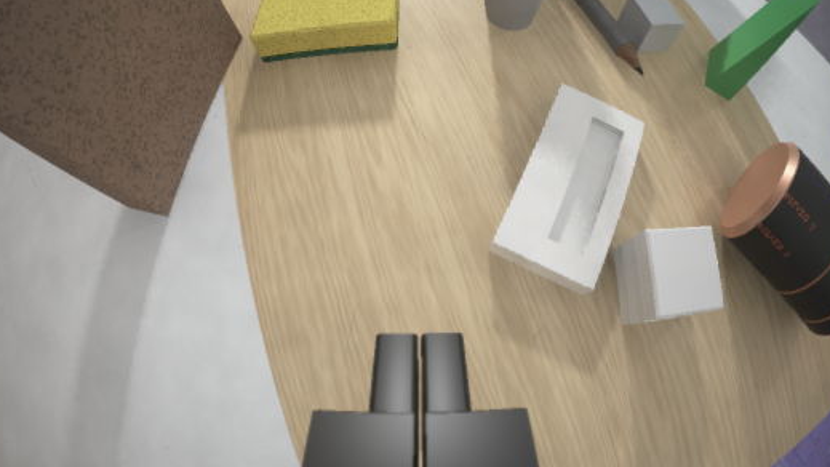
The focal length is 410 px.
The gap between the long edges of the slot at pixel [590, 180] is 22 mm.
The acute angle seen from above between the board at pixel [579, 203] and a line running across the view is 63 degrees.
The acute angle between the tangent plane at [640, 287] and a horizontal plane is 90 degrees.
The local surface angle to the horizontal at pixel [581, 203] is 0 degrees.
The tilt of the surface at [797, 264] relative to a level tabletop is 67 degrees.
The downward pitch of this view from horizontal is 74 degrees.
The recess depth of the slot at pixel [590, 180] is 6 mm.
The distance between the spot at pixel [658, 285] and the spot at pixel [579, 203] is 65 mm.
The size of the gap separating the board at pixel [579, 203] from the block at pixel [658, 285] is 8 mm.
